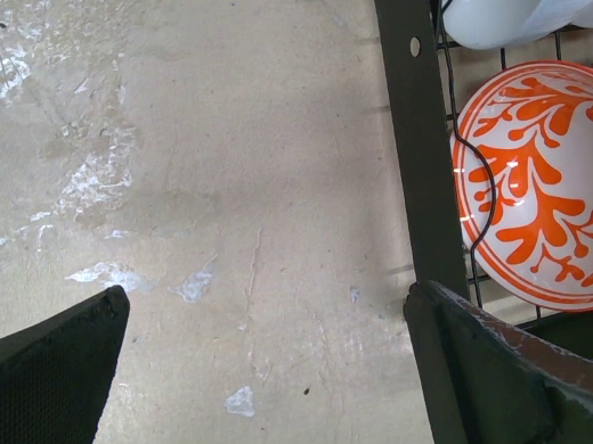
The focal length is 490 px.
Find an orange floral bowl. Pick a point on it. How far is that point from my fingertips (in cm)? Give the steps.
Where the fingertips would meet: at (275, 293), depth ~ 14.8 cm
Orange floral bowl: at (574, 140), depth ~ 24.6 cm
Forward = object depth - fingertip depth = 24.6 - 14.8 = 9.8 cm
Right of the fingertips ~ 14.5 cm
Down from the fingertips ~ -6.0 cm
Total distance = sqrt(forward**2 + right**2 + down**2) = sqrt(9.8**2 + 14.5**2 + (-6.0)**2) = 18.5 cm
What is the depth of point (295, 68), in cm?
26.1
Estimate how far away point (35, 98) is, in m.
0.234
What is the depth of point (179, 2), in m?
0.246
